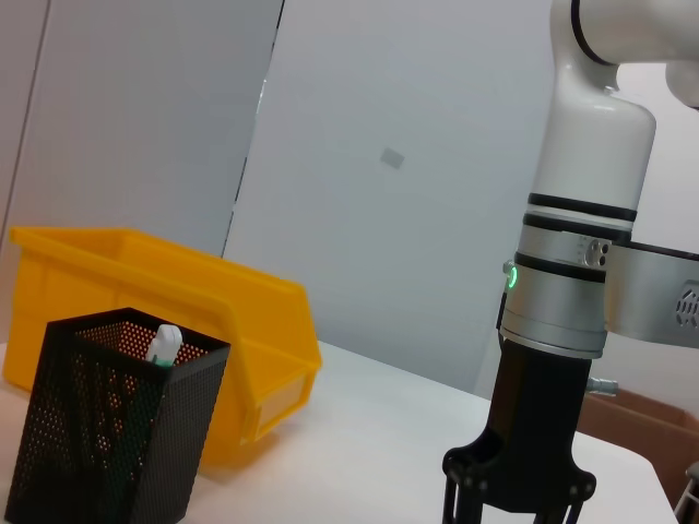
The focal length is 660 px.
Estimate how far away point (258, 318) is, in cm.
57.2
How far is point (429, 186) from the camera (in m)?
0.928
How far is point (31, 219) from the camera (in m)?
0.582
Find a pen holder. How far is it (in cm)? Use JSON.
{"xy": [109, 427], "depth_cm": 33.0}
